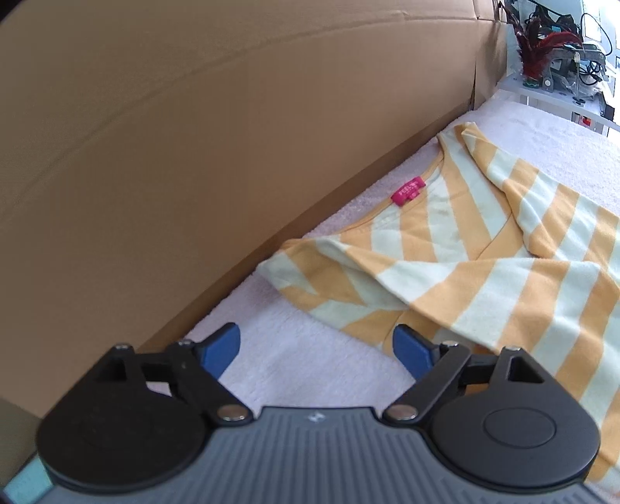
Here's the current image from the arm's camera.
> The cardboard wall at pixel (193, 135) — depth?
6 inches
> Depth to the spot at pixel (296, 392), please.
6 inches
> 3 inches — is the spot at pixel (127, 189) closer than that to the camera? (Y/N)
N
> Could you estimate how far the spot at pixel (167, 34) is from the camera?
4 inches
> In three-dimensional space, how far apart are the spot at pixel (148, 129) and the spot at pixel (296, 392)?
7 inches
